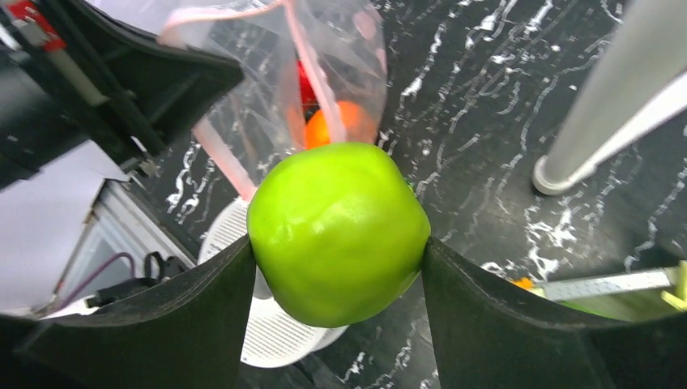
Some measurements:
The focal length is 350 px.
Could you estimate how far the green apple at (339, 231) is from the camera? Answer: About 12.2 centimetres.
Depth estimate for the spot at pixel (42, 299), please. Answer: About 66.5 centimetres.
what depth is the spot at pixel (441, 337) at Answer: About 11.9 centimetres.
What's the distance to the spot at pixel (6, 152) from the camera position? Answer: About 15.9 centimetres.
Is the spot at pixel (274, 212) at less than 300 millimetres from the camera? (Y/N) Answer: Y.
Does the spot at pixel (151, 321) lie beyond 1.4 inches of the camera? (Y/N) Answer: Y.
